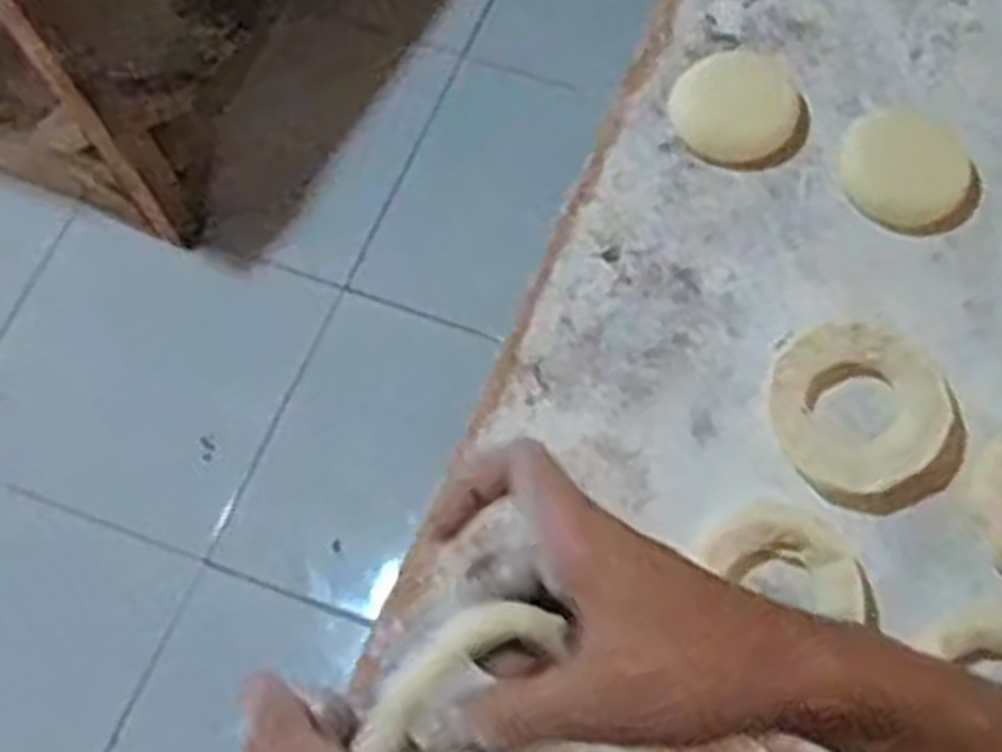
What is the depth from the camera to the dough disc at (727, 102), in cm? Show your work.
Edges: (665, 109), (805, 109)
Actual size parallel to the image plane ≈ 6.9 cm
Size in pixels = 805 - 665 = 140 px
Focal length ≈ 1230 px
Depth = focal length · actual size / size in pixels = 1230 · 6.9 / 140 = 60.6 cm
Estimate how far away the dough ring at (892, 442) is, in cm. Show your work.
Edges: (766, 417), (961, 417)
Actual size parallel to the image plane ≈ 8.7 cm
Size in pixels = 961 - 766 = 195 px
Depth = focal length · actual size / size in pixels = 1230 · 8.7 / 195 = 54.9 cm
